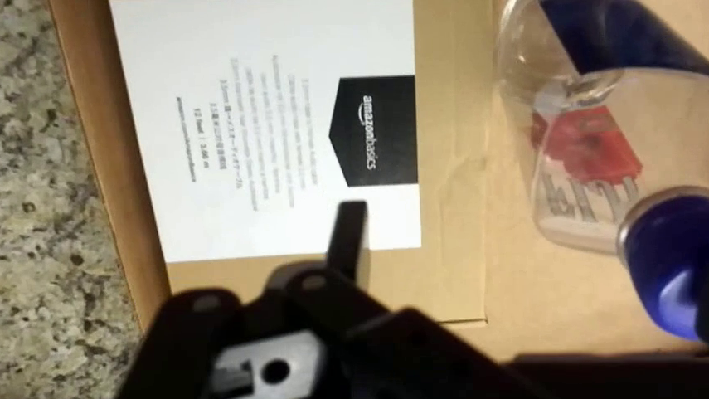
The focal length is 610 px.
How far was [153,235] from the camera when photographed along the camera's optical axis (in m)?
0.321

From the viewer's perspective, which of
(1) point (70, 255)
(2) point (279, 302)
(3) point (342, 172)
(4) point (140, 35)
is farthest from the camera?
(1) point (70, 255)

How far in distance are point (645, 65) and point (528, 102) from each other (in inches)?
2.00

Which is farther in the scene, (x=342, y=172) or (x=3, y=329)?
(x=3, y=329)

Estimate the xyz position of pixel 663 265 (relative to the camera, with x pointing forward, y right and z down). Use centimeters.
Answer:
(14.3, 7.6, 1.6)

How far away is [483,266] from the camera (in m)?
0.313

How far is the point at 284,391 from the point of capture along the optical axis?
0.120m

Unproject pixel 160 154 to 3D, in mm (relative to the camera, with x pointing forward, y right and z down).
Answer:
(292, -89, -21)

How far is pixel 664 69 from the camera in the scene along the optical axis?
0.169 m

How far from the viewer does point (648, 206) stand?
0.507ft

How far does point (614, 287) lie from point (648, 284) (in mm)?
218

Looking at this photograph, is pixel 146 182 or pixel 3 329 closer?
pixel 146 182

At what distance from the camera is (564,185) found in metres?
0.183

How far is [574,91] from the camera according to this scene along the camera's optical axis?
183 mm

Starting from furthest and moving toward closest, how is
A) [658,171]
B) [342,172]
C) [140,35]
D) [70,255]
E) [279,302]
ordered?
[70,255], [342,172], [140,35], [658,171], [279,302]

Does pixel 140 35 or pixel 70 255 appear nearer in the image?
pixel 140 35

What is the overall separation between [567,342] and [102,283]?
0.271m

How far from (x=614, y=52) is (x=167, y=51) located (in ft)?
0.610

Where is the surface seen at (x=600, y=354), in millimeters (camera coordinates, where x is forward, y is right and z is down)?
(367, 152, 96)

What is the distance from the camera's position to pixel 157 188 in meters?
0.299

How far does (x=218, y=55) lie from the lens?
0.271 m

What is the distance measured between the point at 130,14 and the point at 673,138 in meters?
0.219

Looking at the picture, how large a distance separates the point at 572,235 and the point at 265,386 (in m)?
0.108
